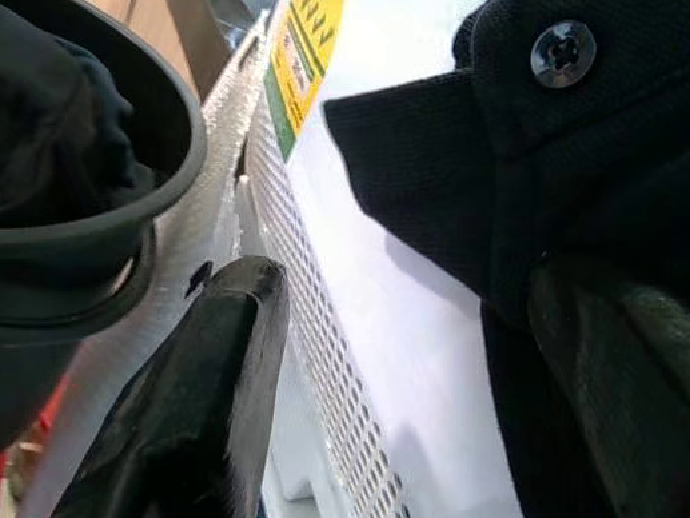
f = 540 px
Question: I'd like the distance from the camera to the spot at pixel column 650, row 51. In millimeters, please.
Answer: 75 mm

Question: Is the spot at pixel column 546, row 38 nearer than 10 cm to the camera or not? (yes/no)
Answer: yes

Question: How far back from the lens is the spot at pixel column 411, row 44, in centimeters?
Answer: 13.7 cm

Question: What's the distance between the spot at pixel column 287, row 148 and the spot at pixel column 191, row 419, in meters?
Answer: 0.176 m

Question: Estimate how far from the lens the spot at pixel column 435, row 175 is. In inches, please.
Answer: 4.2 in

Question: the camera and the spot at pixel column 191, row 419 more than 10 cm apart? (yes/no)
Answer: no

